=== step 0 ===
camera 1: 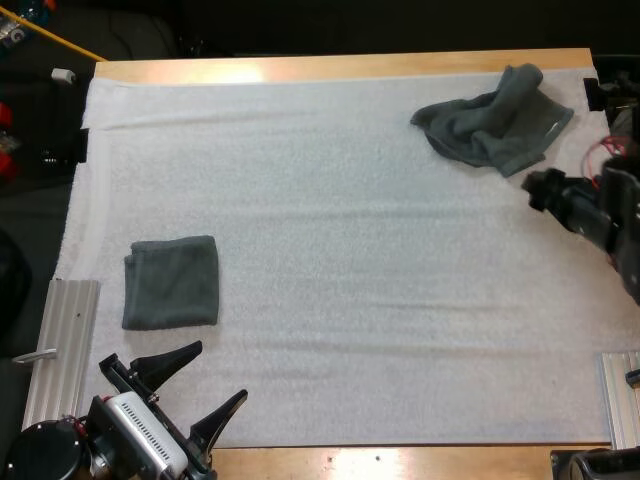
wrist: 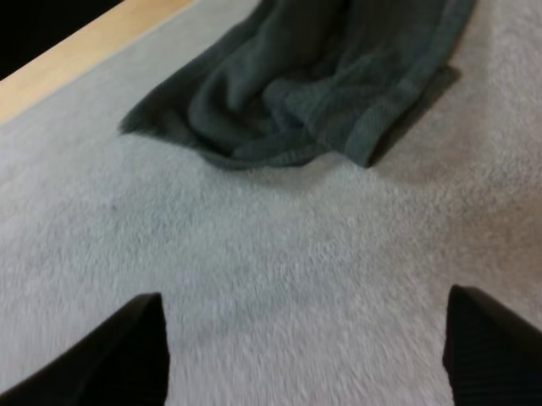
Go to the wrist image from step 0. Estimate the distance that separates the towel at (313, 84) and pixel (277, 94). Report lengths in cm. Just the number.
2.8

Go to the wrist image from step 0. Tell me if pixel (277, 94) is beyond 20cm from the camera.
Yes

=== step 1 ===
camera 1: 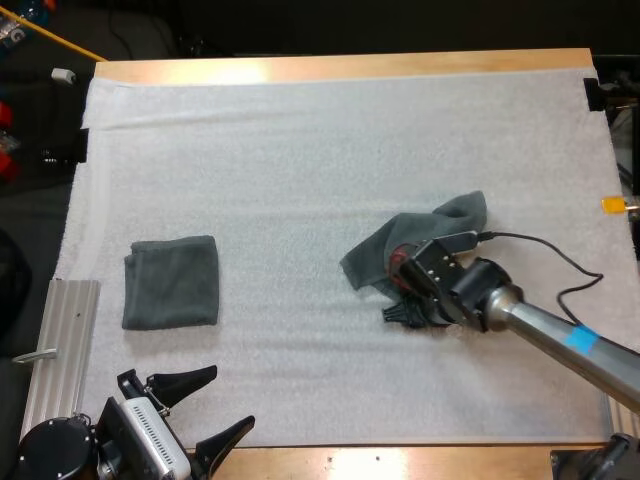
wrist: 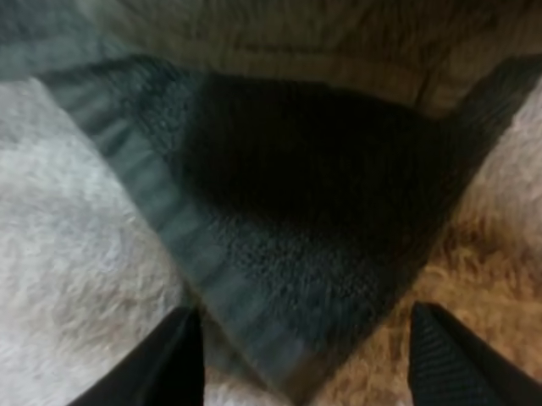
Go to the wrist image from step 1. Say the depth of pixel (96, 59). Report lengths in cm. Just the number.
13.8

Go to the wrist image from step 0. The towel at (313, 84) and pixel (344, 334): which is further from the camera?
towel at (313, 84)

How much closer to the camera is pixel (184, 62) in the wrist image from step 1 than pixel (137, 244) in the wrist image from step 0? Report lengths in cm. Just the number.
24.3

